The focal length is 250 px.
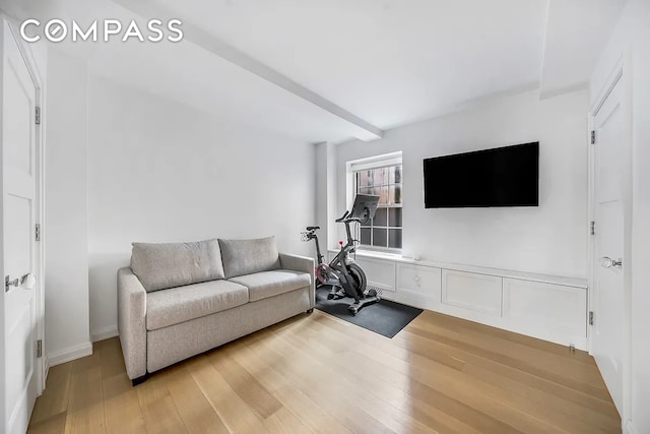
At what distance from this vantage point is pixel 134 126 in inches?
99.0

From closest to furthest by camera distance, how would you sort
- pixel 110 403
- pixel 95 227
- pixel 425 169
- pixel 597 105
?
1. pixel 110 403
2. pixel 597 105
3. pixel 95 227
4. pixel 425 169

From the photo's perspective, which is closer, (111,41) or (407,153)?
(111,41)

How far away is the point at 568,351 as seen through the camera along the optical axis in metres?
2.18

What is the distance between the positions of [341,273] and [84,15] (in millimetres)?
3193

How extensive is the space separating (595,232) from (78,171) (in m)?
4.28

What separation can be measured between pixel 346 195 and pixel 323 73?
2.21 m

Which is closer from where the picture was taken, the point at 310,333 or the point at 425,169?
the point at 310,333

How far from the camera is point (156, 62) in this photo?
2.02m

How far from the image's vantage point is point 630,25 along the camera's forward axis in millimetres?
1314

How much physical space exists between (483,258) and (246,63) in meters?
3.13

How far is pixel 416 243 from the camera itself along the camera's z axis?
340 cm

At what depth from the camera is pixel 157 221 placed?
8.74 ft

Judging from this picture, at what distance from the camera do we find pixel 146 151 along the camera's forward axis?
8.50 ft

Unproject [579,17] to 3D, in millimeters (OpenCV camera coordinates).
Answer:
(1522, -1191, 1486)

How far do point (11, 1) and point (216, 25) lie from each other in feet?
3.16

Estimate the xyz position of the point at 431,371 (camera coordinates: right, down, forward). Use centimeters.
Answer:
(81, 118, 189)

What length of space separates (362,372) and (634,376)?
4.80ft

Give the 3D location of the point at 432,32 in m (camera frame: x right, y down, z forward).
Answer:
(0.76, -1.30, 1.75)

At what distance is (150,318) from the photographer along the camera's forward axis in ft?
5.90

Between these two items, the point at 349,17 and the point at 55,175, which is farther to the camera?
the point at 55,175

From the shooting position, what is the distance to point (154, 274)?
2270 millimetres

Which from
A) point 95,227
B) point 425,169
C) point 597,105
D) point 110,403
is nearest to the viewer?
point 110,403
